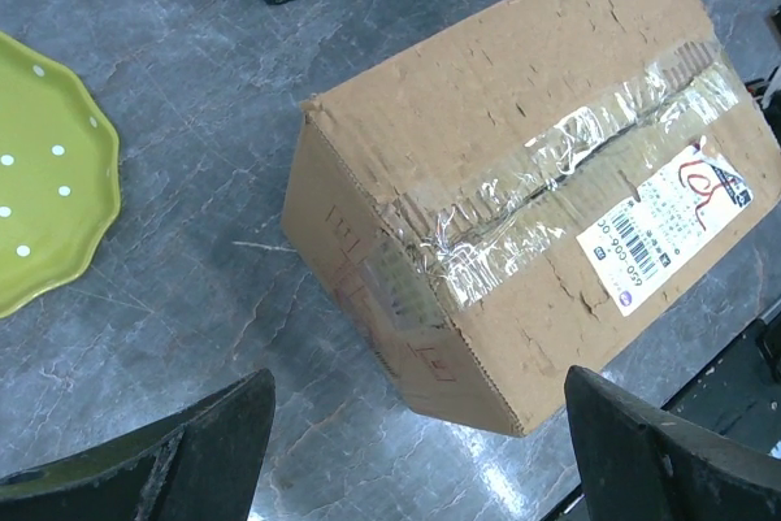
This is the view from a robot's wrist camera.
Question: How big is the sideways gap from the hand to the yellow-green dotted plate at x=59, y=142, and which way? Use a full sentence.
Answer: The left-right offset of the yellow-green dotted plate with respect to the end effector is 0.249 m left.

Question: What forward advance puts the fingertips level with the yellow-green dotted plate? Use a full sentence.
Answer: The approach depth from the fingertips to the yellow-green dotted plate is about 0.232 m.

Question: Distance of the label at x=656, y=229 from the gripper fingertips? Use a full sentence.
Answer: The gap from the gripper tips to the label at x=656, y=229 is around 0.196 m.

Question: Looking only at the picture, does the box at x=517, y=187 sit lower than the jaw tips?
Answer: No.

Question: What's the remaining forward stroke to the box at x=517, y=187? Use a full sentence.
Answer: Along where the gripper points, the separation between its tips and the box is 0.128 m.

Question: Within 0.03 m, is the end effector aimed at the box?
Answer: No.

